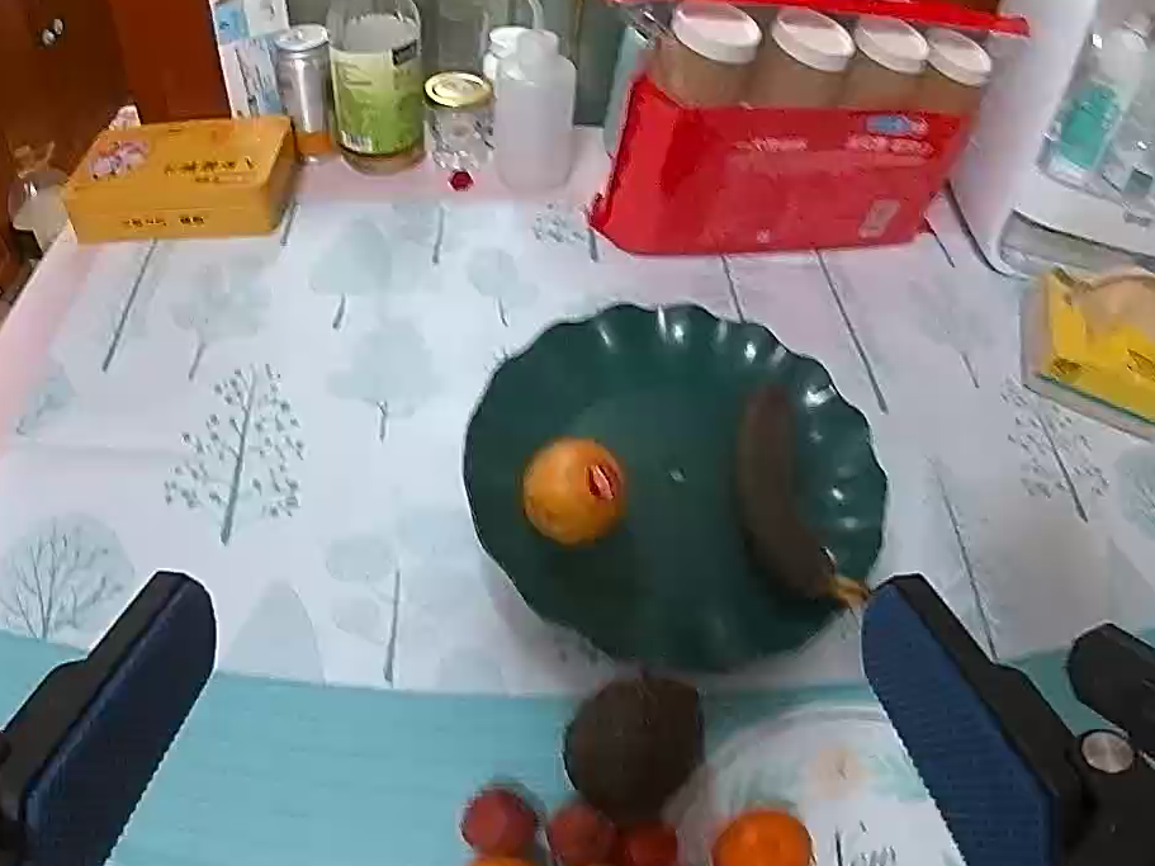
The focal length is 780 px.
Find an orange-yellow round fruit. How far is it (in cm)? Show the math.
Location: (572, 488)
Edges: (573, 438), (573, 544)
Size in the image = 544 - 438 = 106 px
True size ~ 5.3 cm
Distance from the camera = focal length * true size / size in the image = 780 * 5.3 / 106 = 39.0 cm
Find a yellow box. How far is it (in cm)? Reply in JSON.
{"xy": [185, 179], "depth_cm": 54.1}
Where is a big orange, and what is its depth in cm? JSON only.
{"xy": [762, 855], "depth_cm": 27.3}
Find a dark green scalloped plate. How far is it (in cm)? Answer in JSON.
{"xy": [671, 591], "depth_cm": 38.8}
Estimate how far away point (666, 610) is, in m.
0.380
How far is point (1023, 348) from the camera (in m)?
0.522
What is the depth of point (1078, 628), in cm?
37.3
